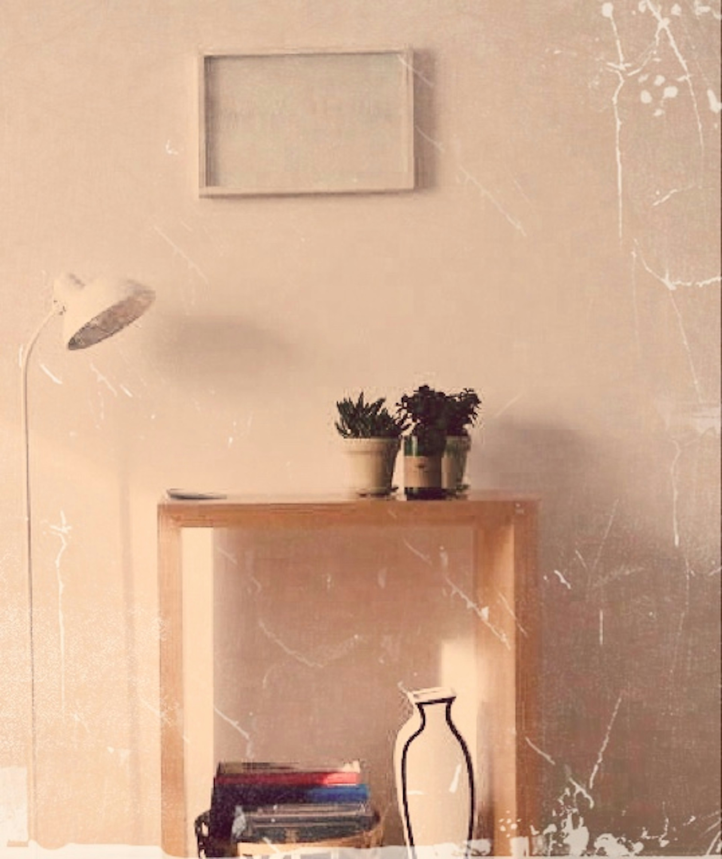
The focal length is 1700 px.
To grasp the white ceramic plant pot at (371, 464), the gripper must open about 0.11 metres.
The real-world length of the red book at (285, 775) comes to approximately 0.29 metres.
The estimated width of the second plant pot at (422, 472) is 0.08 metres.
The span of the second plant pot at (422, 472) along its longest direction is 0.13 metres.
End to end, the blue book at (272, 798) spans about 0.32 metres.
